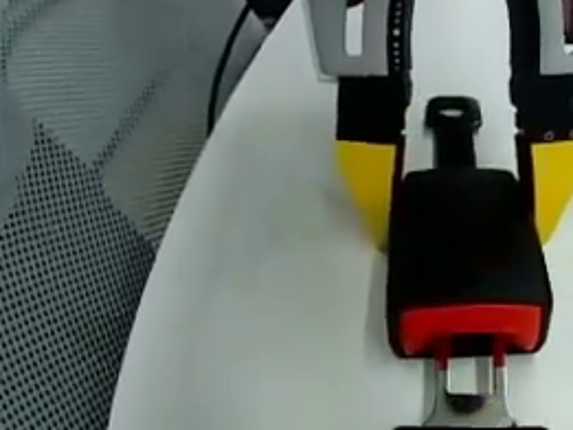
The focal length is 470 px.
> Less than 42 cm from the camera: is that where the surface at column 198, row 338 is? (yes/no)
yes
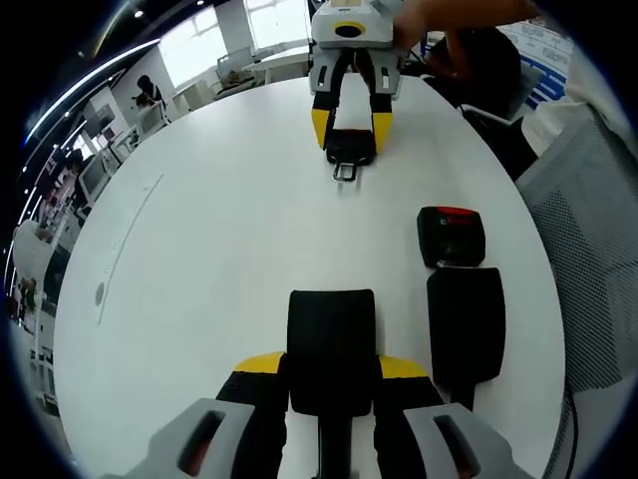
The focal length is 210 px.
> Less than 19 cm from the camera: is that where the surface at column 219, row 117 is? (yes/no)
no
